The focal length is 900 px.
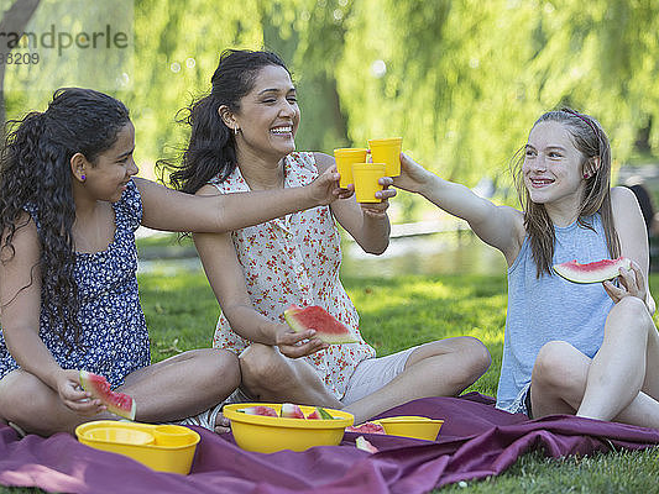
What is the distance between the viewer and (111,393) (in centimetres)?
291

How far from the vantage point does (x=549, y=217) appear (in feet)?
12.3

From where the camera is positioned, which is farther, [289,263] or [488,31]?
[488,31]

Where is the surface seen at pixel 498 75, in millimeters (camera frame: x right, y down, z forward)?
(1858, -1878, 9843)

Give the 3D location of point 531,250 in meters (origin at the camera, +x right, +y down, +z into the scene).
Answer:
(0.83, 0.01, 3.70)

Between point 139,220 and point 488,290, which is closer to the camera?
point 139,220

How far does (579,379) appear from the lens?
3.23 meters

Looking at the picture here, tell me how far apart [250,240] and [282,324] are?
46 centimetres

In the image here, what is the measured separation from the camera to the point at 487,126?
9959mm

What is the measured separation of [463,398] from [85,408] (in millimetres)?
1729

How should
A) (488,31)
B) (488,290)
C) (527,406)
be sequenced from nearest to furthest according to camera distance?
(527,406) → (488,290) → (488,31)

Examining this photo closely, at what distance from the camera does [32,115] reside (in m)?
3.40

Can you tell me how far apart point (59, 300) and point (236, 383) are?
0.73 metres

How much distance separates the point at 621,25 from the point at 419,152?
2671 mm

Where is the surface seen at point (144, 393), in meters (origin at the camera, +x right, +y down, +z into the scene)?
(-0.68, 0.53, 3.25)

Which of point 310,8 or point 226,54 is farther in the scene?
point 310,8

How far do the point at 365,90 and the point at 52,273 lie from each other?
26.0 ft

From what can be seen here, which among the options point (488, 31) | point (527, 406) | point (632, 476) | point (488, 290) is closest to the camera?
point (632, 476)

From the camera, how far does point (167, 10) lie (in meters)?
8.86

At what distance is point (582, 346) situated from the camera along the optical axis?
3.49 meters

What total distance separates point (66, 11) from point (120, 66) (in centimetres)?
77

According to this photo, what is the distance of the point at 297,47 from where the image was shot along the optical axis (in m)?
10.4

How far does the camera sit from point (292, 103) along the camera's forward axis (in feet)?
12.3
